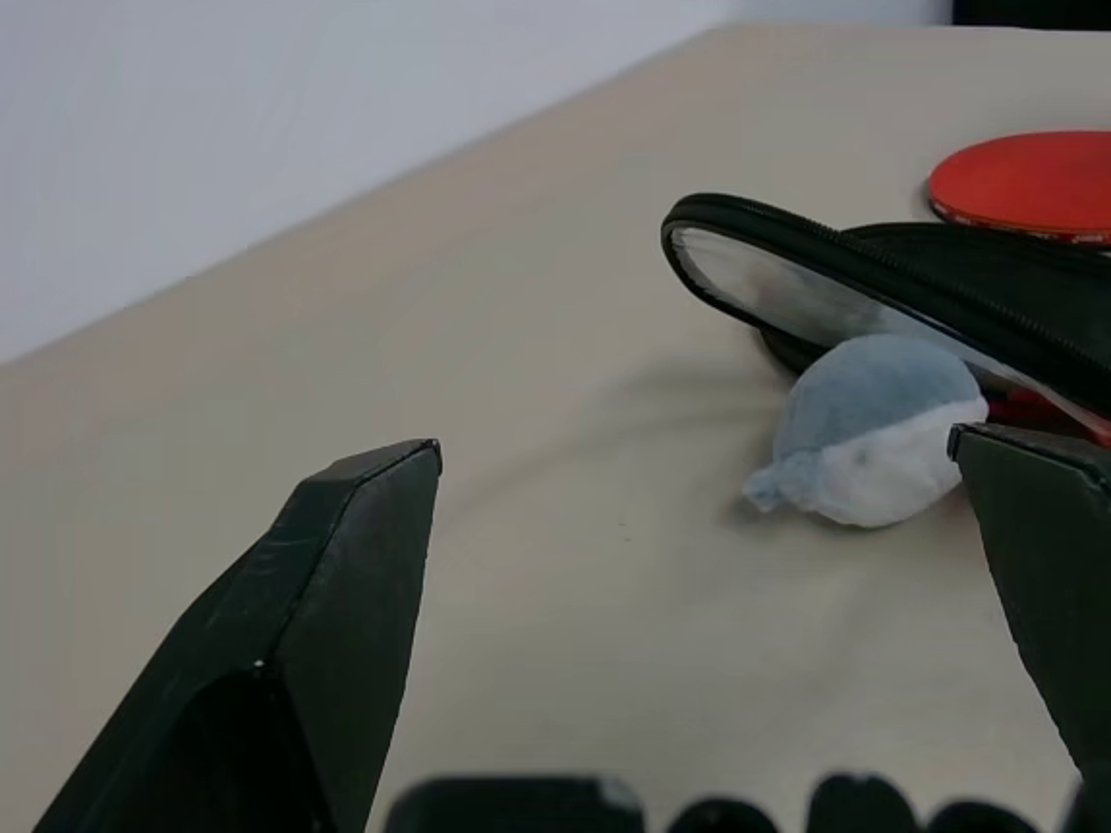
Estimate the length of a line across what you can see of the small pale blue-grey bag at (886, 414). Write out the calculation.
True size ≈ 6.0 cm
Edges: (833, 520), (924, 339)
Size in pixels = √((924 − 833)² + (520 − 339)²) = 203 px
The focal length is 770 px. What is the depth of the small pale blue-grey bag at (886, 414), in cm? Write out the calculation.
Depth = focal length × true size ÷ size in pixels = 770 × 6.0 ÷ 203 = 22.8 cm
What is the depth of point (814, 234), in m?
0.192
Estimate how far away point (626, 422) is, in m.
0.321
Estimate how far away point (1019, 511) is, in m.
0.089
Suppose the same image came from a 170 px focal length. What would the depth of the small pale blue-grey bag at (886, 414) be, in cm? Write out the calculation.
Depth = focal length × true size ÷ size in pixels = 170 × 6.0 ÷ 203 = 5.0 cm
